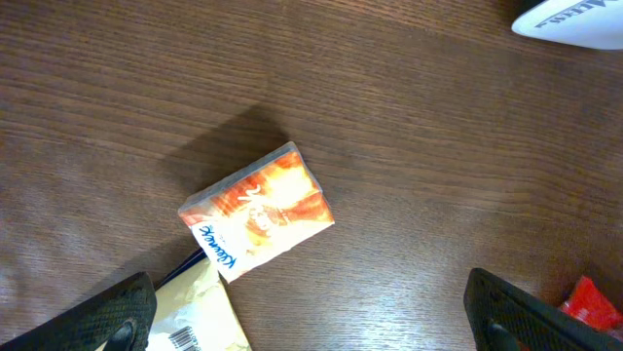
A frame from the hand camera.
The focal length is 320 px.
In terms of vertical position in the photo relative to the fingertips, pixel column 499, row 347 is further down.
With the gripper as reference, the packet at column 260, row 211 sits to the left.
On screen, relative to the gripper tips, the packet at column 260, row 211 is higher.
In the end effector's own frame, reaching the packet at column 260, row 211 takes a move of 28 mm left, 21 mm down and 76 mm forward.
